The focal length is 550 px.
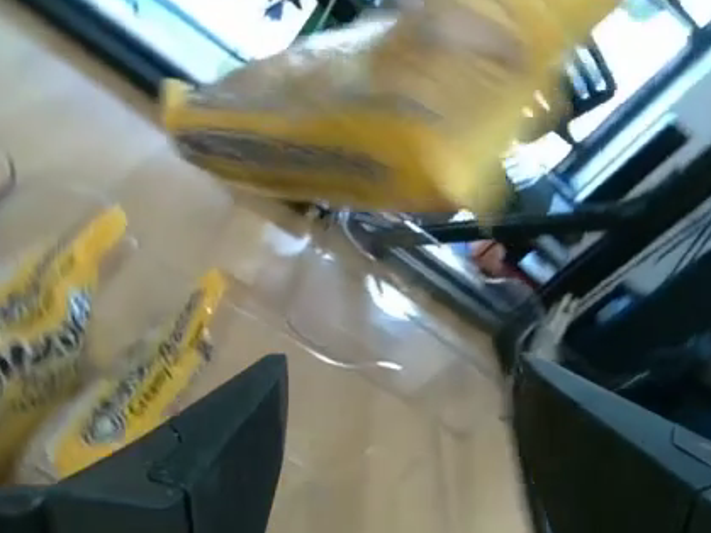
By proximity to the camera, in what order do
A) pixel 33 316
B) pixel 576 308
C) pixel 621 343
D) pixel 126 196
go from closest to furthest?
pixel 33 316 → pixel 126 196 → pixel 576 308 → pixel 621 343

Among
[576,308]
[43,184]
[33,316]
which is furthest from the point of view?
[576,308]

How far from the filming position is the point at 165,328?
25.1cm

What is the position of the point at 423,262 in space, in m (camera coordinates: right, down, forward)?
(0.086, -0.005, 0.705)

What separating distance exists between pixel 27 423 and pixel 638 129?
369.6cm

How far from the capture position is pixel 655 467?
0.06m

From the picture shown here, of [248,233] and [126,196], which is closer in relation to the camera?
[126,196]

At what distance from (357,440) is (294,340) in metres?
0.10

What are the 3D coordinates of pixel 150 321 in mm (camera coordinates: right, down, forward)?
(-145, 39, 384)

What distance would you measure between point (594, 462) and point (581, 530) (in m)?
0.01

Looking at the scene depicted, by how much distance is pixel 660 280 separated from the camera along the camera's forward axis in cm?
316.2

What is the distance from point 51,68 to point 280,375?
54.4 cm

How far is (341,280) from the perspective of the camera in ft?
1.94

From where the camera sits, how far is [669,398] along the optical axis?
2.540 feet

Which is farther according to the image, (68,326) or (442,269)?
(442,269)

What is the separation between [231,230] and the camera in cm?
52.4

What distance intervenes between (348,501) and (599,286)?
448 mm

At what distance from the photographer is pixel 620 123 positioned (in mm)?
3347

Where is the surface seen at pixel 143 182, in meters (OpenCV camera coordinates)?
(-0.189, -0.075, 0.487)

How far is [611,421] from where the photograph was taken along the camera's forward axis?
7.5cm

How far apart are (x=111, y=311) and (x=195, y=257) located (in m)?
0.11

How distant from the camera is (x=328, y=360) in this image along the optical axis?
482 millimetres

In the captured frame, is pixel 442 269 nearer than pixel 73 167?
No
